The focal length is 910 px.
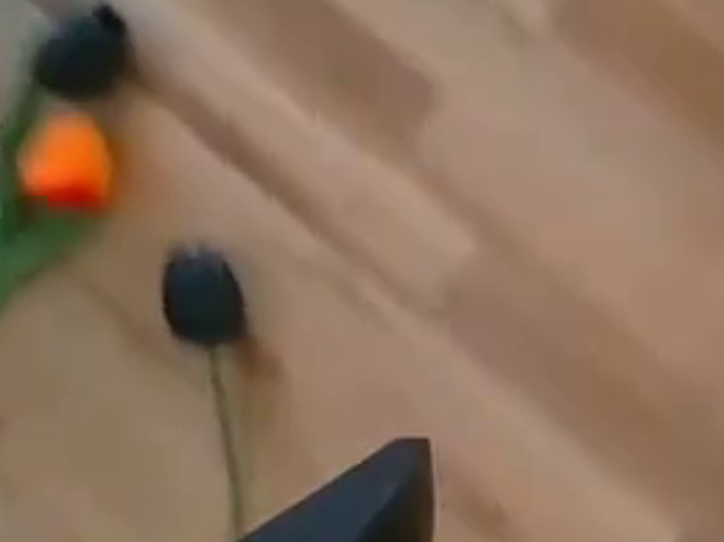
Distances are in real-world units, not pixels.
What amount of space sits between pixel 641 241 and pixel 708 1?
0.10 metres

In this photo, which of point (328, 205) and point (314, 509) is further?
point (328, 205)

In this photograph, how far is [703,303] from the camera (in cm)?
34.4

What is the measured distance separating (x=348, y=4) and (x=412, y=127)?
0.196 feet

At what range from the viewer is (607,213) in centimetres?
35.9

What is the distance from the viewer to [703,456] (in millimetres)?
348

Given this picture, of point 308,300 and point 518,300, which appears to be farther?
point 308,300

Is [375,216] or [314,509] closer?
[314,509]

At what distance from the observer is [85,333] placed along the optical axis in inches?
18.77

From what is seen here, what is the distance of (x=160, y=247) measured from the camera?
1.488 ft

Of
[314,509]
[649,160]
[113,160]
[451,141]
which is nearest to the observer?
[314,509]

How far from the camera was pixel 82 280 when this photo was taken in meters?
0.47

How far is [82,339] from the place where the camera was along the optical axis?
0.48m

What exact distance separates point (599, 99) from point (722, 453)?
0.15 metres

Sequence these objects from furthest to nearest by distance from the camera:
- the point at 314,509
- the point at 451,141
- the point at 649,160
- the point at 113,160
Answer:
the point at 113,160
the point at 451,141
the point at 649,160
the point at 314,509

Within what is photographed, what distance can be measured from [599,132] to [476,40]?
65 millimetres

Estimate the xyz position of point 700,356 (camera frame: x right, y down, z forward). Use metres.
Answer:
(0.136, 0.034, 0.346)

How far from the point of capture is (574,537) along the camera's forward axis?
1.228ft

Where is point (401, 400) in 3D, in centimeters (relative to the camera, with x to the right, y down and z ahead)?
(1.9, 5.8, 40.5)

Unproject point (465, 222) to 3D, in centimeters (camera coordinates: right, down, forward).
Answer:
(4.5, -2.1, 38.6)

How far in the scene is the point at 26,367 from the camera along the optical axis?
19.48 inches

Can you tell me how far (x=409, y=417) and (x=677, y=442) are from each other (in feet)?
0.39
